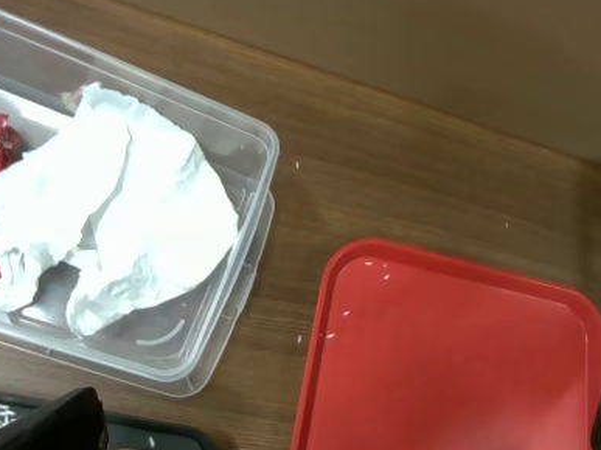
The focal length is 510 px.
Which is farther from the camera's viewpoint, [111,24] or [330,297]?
[111,24]

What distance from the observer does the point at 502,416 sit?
0.438 m

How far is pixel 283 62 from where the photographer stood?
19.97 inches

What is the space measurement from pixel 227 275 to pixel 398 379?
173 mm

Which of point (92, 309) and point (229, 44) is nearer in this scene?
point (92, 309)

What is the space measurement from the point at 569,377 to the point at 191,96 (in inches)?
16.70

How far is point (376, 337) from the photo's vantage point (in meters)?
0.437

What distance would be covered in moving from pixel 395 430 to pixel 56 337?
276mm

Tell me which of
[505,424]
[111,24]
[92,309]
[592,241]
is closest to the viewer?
[92,309]

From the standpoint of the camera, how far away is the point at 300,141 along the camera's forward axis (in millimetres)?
484

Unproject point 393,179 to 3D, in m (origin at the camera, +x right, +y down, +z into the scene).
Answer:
(0.093, -0.045, 0.493)

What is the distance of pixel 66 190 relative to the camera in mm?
397

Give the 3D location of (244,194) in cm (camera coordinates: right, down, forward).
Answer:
(-4.7, -2.6, 44.2)

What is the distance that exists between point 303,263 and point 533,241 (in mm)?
247

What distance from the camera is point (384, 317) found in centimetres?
44.4

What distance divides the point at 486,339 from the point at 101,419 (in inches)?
16.62

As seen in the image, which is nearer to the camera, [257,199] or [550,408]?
[257,199]

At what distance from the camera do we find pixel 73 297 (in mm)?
365

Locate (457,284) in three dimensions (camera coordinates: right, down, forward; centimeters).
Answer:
(15.0, 5.7, 46.8)

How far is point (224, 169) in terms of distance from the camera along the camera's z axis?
17.27 inches

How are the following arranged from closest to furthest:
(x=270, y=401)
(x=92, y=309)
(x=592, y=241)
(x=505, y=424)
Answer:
1. (x=92, y=309)
2. (x=270, y=401)
3. (x=505, y=424)
4. (x=592, y=241)

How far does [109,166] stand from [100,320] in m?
0.118

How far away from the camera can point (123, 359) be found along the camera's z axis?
1.272 feet
